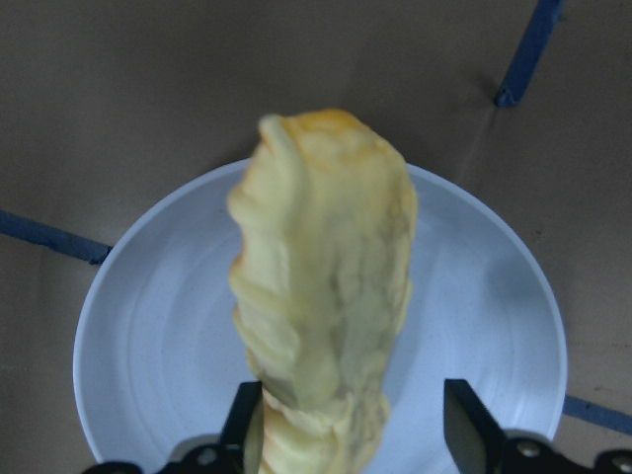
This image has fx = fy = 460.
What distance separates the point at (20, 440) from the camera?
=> 0.22 meters.
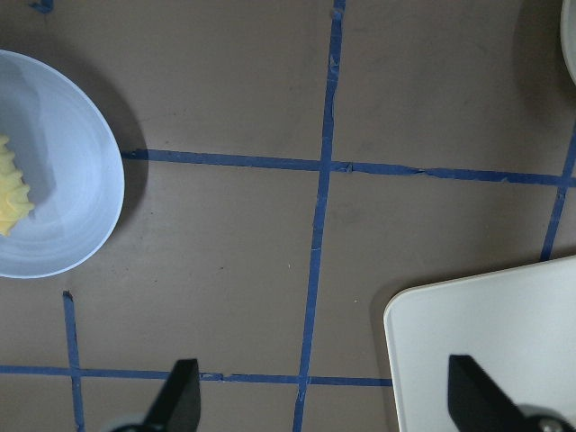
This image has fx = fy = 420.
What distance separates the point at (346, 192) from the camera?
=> 0.40 meters.
